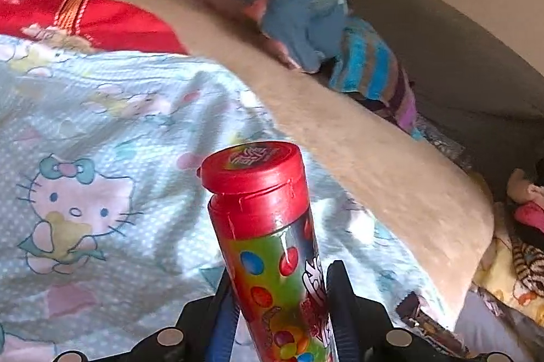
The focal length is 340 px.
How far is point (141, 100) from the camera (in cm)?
38.2
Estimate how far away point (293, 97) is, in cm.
78.4
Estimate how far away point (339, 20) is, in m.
0.962
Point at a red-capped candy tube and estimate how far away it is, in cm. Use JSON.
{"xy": [275, 263], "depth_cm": 8.9}
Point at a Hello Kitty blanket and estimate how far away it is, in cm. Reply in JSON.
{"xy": [6, 187], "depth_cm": 18.9}
